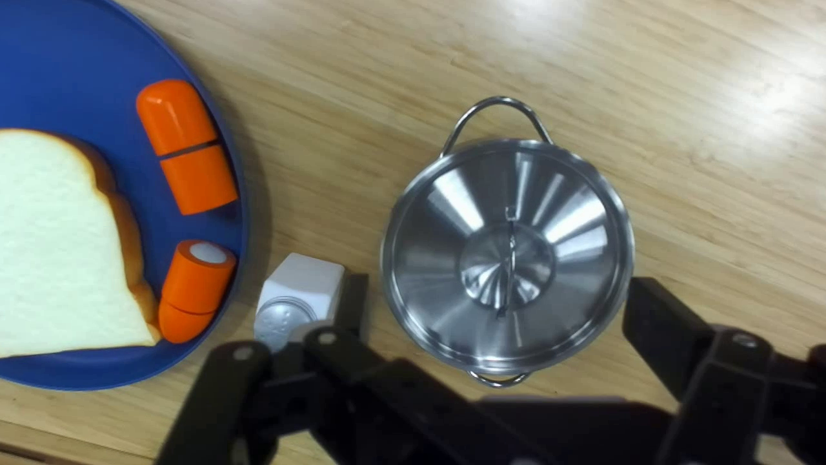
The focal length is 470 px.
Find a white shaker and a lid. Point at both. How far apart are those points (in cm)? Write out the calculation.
White shaker: pixel (302, 286), depth ≈ 24.3 cm
Lid: pixel (508, 244), depth ≈ 22.1 cm
Difference across the image ≈ 10.4 cm
Depth difference = 24.3 − 22.1 = 2.2 cm
Straight-line distance = √(difference across the image² + depth difference²) = √(10.4² + 2.2²) = 10.6 cm
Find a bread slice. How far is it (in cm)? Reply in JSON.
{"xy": [75, 292], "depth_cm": 27.8}
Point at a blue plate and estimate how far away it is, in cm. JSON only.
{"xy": [84, 55], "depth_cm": 25.3}
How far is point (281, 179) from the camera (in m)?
0.274
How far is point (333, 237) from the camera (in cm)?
28.5
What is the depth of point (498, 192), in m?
0.218
